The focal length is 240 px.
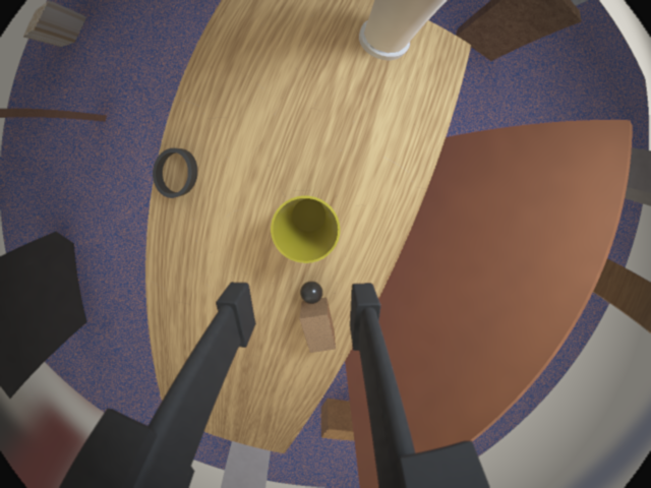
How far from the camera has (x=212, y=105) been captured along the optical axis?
0.344 metres

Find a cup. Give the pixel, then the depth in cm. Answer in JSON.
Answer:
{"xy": [305, 229], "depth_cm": 41.5}

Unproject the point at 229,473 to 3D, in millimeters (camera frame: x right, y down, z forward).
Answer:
(-993, 2371, 1518)

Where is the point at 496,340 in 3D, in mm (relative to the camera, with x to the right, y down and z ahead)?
(415, 233, 444)

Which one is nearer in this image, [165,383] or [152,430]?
[152,430]

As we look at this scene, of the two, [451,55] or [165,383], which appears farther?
[165,383]

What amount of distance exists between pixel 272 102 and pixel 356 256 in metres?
0.313

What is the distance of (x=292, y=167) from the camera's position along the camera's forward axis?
1.264 feet

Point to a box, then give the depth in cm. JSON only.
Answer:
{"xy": [317, 325], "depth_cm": 41.0}

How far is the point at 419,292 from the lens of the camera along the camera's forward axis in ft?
2.907

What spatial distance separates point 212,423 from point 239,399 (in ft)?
0.853

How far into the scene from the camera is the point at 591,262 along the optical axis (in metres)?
0.250

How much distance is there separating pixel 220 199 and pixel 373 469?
1.039m

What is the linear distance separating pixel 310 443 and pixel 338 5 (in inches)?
121.50

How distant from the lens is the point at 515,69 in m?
0.917

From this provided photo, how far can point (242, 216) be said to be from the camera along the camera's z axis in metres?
0.409

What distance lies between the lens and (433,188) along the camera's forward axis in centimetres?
101.6

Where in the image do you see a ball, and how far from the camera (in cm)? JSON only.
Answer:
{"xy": [311, 292], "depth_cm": 41.2}

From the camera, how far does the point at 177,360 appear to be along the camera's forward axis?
0.523m

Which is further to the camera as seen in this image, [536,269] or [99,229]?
[99,229]
